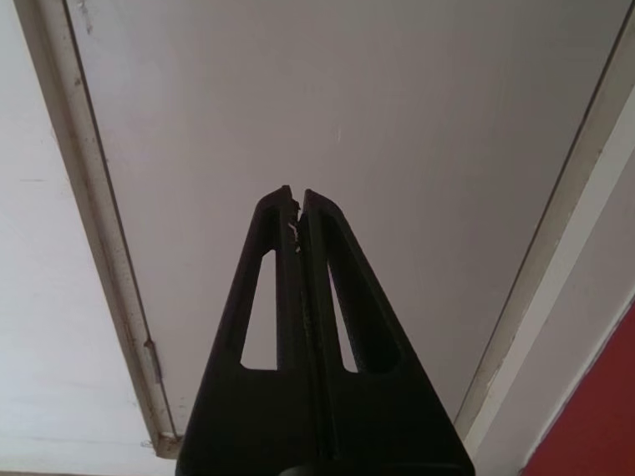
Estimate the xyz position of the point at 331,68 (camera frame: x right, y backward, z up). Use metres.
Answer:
(0.013, -0.536, 0.165)

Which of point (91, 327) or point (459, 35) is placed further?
point (91, 327)

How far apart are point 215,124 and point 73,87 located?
150mm

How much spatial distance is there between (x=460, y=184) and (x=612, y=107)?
0.159 metres

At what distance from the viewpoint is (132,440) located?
985 millimetres

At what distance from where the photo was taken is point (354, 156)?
606 millimetres

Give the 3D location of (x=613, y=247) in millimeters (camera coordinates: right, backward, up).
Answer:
(332, -664, -11)

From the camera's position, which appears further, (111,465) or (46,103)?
(111,465)

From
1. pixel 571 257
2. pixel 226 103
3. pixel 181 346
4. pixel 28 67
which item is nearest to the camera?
pixel 28 67

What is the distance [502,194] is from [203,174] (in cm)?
34.0

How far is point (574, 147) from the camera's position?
61.5 centimetres

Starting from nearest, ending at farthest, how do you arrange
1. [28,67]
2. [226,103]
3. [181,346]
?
[28,67], [226,103], [181,346]

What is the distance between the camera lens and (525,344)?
802mm

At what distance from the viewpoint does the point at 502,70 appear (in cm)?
54.7

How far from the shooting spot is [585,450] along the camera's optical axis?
82.0 cm

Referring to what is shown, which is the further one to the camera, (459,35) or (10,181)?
(10,181)

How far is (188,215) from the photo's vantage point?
65.6 cm

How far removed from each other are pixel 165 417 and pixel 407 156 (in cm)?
67.2

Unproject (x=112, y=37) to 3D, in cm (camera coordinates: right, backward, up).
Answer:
(-19.6, -50.2, 19.3)

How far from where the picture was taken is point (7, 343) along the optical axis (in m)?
0.781

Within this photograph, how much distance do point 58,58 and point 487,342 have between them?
0.683m

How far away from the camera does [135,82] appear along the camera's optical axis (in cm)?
53.4

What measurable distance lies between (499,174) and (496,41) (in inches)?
6.20
